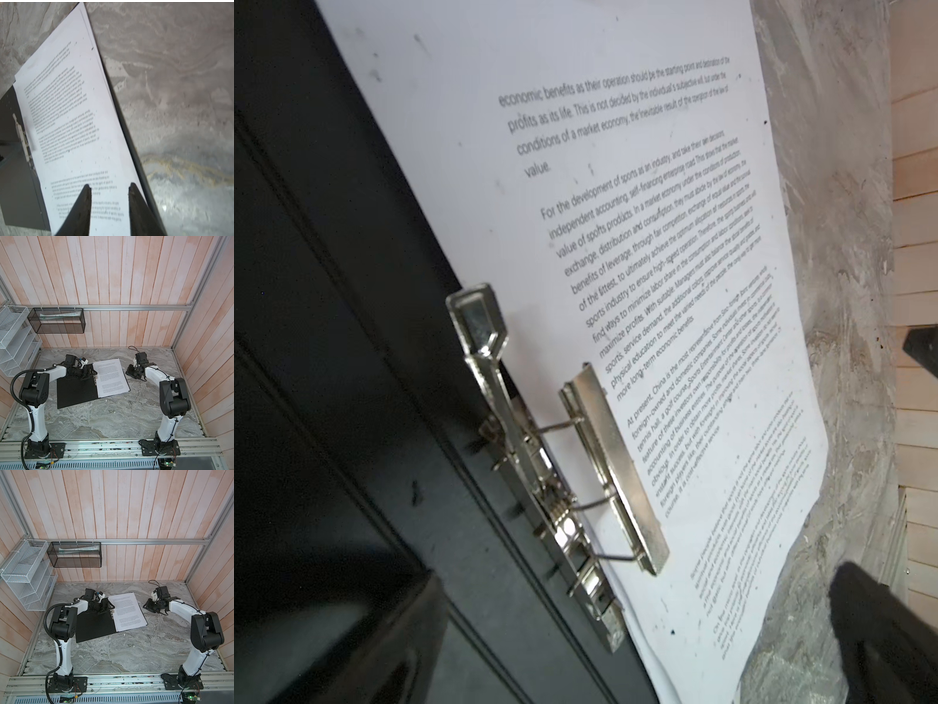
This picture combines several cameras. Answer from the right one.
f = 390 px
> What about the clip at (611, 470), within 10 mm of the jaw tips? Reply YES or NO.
NO
